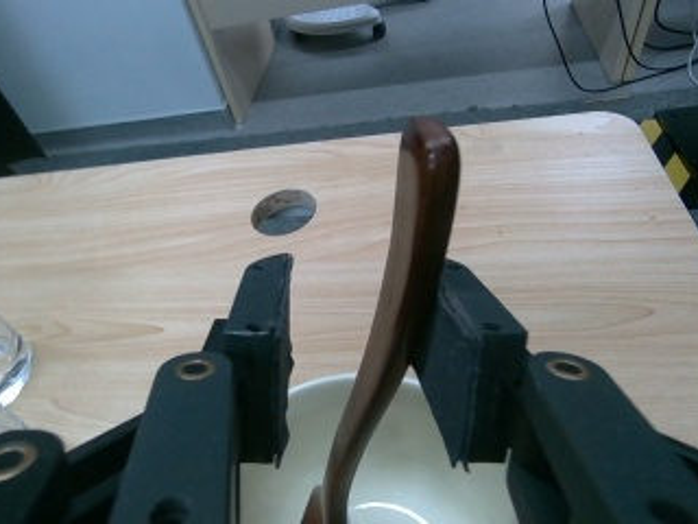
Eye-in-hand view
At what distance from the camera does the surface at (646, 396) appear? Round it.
approx. 0.22 meters
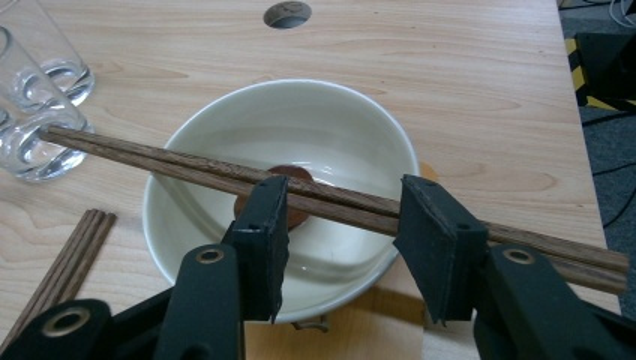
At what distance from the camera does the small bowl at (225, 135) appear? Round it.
approx. 0.18 meters
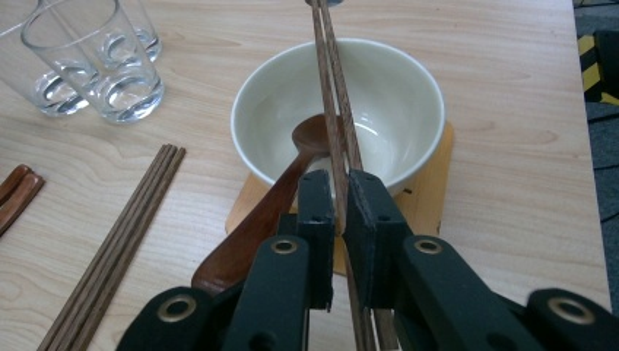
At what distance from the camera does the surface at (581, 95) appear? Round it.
approx. 0.25 meters
